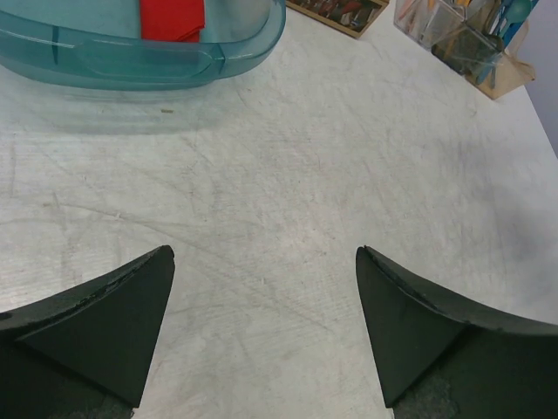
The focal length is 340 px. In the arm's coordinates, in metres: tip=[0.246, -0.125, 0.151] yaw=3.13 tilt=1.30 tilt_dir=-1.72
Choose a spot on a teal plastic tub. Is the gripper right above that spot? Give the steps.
Teal plastic tub: pixel (76, 43)
Spot straight below the gripper: (189, 294)
Error right in the image ~ -0.101 m
Error up in the image ~ 0.124 m
Image right, in the arm's axes = (cos(yaw), sin(yaw)) = (cos(3.13), sin(3.13)) = (-1.000, 0.012)
Image up, in the arm's axes = (-sin(yaw), cos(yaw)) = (-0.012, -1.000)
Move = error right * image right + error up * image up = -0.101 * (-1.000, 0.012) + 0.124 * (-0.012, -1.000) = (0.100, -0.125) m
Target = tip + move = (0.246, -0.125) + (0.100, -0.125) = (0.346, -0.250) m
Distance to move = sqrt(0.100**2 + (-0.125)**2) = 0.160 m
Lined up (within 0.02 m)? 0.160 >= 0.02, so no
